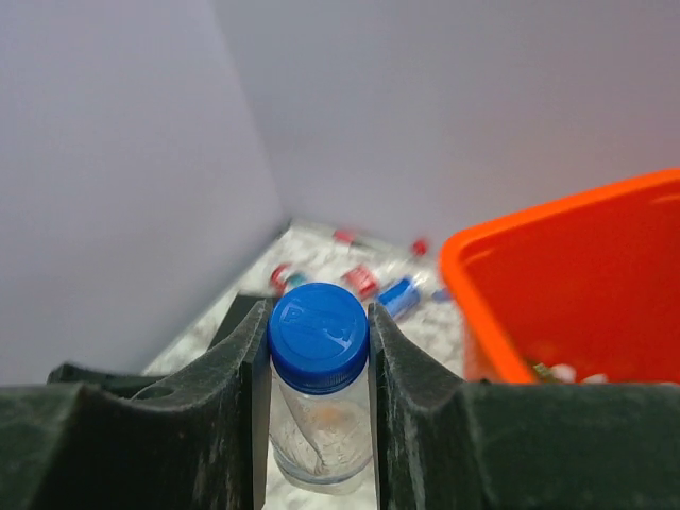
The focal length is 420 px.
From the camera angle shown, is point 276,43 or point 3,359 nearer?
point 3,359

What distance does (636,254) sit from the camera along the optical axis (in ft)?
1.481

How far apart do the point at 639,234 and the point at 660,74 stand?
0.660 ft

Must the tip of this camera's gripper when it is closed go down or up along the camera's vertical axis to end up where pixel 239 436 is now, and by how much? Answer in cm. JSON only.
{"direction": "down", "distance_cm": 1.7}

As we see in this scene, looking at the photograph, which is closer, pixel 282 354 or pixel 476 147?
pixel 282 354

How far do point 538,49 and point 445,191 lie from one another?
0.286m

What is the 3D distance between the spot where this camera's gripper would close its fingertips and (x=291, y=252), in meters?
0.860

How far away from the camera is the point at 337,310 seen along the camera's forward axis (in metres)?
0.125

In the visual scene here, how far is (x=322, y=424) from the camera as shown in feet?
0.514

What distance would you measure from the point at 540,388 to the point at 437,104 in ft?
2.270

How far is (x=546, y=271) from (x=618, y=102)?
26.3 centimetres

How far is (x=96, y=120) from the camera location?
2.150ft

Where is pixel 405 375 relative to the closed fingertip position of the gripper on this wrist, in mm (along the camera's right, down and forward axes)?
(18, 4, -66)

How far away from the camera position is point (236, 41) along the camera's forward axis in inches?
31.68

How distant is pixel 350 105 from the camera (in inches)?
29.97

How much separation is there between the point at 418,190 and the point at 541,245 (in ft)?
1.344

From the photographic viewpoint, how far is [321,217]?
103.5 centimetres

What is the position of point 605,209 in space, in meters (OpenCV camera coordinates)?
(0.259, -0.048, 0.407)

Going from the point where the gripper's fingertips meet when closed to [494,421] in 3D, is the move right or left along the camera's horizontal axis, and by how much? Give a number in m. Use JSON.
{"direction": "right", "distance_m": 0.019}

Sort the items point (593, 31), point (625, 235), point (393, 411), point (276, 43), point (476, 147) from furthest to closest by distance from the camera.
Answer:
point (276, 43) → point (476, 147) → point (593, 31) → point (625, 235) → point (393, 411)

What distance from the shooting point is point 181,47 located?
74.1 cm

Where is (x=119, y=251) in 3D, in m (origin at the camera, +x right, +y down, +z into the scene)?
(-0.405, -0.012, 0.749)

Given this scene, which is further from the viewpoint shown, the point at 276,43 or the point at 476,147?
the point at 276,43

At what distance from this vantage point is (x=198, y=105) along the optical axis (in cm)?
80.4

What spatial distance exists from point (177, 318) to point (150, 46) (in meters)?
0.532

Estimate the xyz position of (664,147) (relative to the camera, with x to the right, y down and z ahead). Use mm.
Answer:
(410, -141, 524)

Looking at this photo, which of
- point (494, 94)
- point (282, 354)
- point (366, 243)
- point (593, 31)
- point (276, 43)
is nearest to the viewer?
point (282, 354)
